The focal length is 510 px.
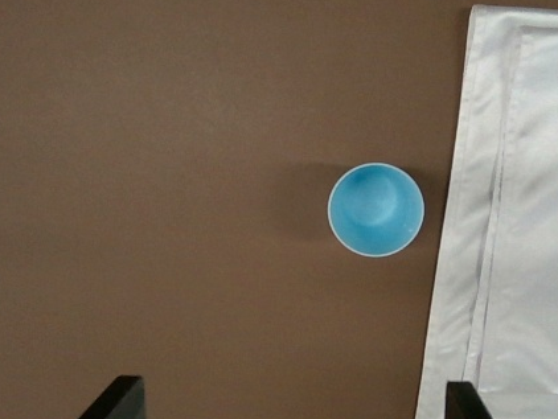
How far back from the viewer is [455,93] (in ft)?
1.526

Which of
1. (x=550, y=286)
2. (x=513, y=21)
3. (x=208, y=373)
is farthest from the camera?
(x=208, y=373)

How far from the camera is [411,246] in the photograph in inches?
19.19

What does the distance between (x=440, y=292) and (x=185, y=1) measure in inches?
14.44

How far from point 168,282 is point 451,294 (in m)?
0.279

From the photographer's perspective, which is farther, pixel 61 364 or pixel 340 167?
pixel 61 364

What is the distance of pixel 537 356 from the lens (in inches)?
19.02

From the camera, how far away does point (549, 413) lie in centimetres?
48.9

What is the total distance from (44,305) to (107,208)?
122mm

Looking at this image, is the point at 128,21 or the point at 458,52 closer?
the point at 458,52

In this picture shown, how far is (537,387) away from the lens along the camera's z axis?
487 mm

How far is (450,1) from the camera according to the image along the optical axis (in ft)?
1.495

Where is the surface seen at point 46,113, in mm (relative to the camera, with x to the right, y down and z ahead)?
(-221, -93, 512)

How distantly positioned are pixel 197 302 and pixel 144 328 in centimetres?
6.1

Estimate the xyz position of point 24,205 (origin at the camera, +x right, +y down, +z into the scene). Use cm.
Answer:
(-24.8, -0.4, 52.6)

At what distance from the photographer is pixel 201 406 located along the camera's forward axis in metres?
0.532

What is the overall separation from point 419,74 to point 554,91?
0.125 metres

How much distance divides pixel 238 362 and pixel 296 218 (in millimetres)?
159

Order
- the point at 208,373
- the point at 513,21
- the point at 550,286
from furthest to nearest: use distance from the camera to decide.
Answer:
the point at 208,373 → the point at 550,286 → the point at 513,21

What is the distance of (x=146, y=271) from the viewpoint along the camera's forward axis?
52.1cm

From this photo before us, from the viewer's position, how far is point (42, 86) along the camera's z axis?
510 mm

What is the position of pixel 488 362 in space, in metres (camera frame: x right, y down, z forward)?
(0.208, 0.153, 0.490)

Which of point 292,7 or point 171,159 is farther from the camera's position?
point 171,159
